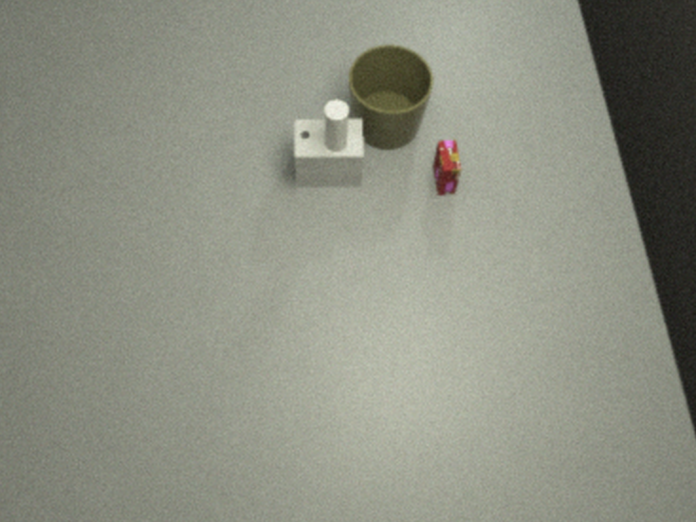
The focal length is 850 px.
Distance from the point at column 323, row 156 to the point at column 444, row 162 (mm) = 137 mm
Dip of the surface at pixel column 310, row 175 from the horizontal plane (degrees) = 90 deg
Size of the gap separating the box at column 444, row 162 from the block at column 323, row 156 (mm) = 86 mm
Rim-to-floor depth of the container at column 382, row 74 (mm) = 81 mm
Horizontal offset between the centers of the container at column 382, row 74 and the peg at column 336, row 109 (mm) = 97 mm
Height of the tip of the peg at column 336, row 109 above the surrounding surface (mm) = 64 mm
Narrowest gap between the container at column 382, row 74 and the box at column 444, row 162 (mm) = 37 mm
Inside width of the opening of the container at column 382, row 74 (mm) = 91 mm
